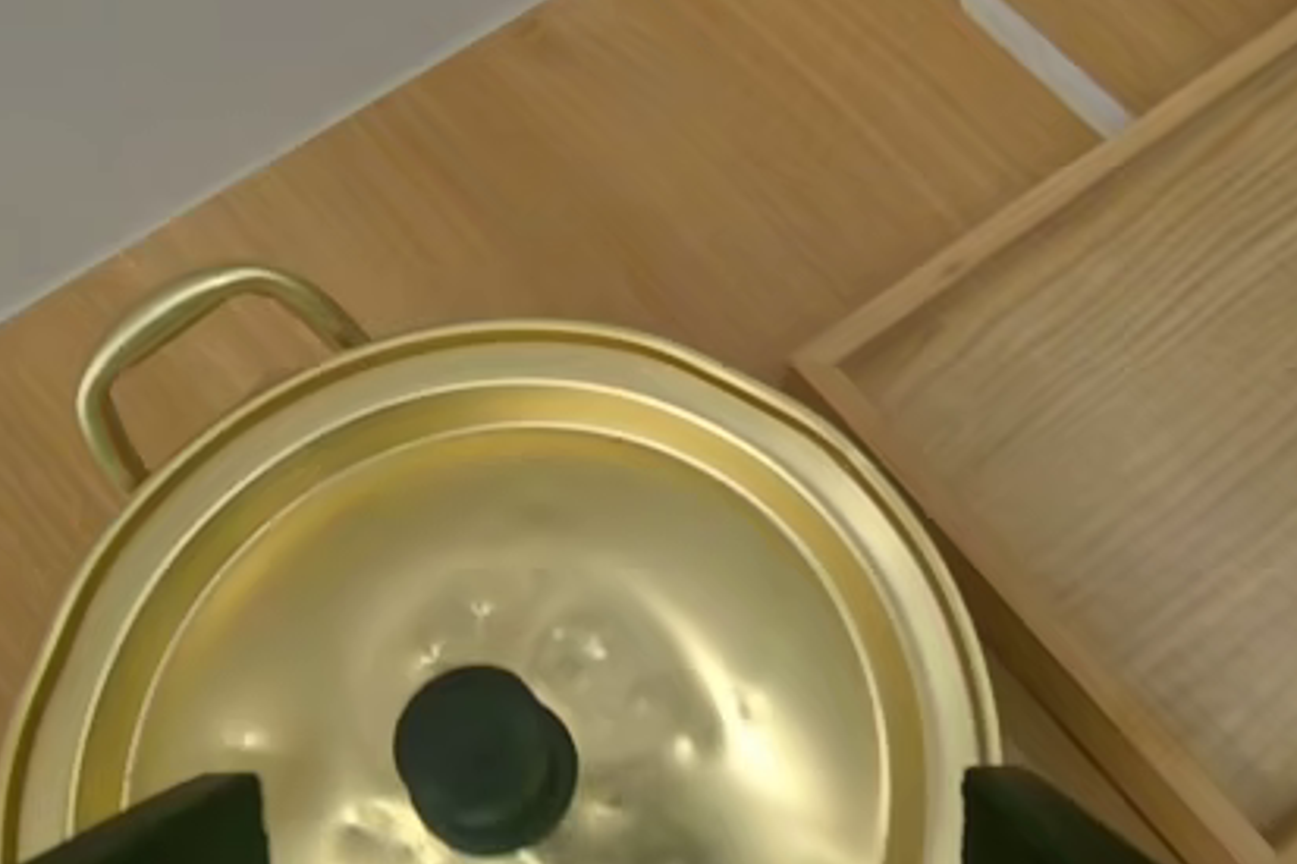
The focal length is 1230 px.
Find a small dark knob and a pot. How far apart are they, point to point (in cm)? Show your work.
Small dark knob: at (482, 755), depth ≈ 18.0 cm
Pot: at (591, 673), depth ≈ 21.2 cm
Difference in the image plane ≈ 1.5 cm
Depth difference = 21.2 - 18.0 = 3.2 cm
Straight-line distance = √(difference in the image plane² + depth difference²) = √(1.5² + 3.2²) = 3.5 cm
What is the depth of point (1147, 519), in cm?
29.2
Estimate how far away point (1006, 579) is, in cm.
27.2
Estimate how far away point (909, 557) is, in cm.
21.9
